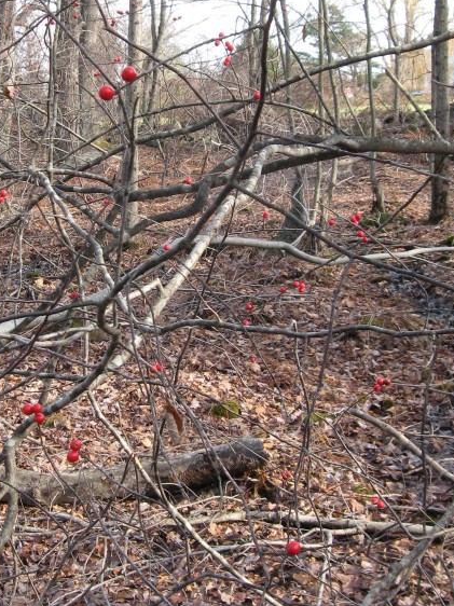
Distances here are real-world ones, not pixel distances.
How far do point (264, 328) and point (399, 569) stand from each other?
134 cm

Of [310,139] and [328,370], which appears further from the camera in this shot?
[328,370]

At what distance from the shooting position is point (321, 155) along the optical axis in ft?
11.3

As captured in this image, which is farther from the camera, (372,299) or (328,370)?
(372,299)

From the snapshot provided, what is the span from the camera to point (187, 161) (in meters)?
10.9

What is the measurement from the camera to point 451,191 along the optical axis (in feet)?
34.5

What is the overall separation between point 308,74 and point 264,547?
211cm

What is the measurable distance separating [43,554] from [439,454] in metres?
2.53

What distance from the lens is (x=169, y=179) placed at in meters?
10.4

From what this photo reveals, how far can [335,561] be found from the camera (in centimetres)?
372

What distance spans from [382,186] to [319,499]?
26.2ft

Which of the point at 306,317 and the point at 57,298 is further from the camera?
the point at 306,317

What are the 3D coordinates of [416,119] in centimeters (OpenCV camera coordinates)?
(288, -281, 1275)

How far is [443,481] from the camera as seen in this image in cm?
508

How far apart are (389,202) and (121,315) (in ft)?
26.8

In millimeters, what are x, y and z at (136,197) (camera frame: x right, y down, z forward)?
(-360, -418, 3257)

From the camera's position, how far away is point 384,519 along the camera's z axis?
440cm

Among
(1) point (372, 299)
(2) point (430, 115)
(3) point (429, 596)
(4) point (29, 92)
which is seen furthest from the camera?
(2) point (430, 115)

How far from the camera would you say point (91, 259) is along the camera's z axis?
2.36m

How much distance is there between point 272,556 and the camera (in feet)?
13.8

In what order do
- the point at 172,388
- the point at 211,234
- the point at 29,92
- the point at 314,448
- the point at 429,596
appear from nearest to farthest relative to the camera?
the point at 172,388 → the point at 211,234 → the point at 429,596 → the point at 314,448 → the point at 29,92

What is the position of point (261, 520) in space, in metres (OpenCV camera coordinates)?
(0.17, 1.10, 4.35)

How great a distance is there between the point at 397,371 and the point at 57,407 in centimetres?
432
